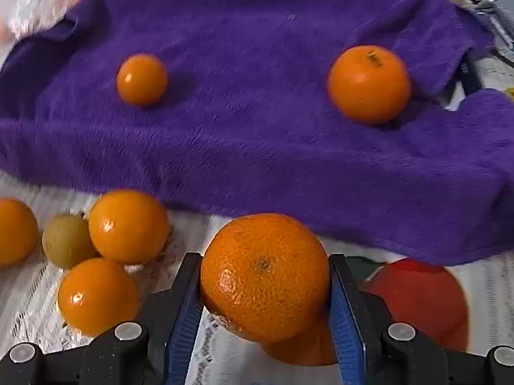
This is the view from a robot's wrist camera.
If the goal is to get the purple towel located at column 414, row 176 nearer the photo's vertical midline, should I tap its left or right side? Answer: right
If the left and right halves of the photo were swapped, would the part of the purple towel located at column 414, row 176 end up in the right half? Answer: no
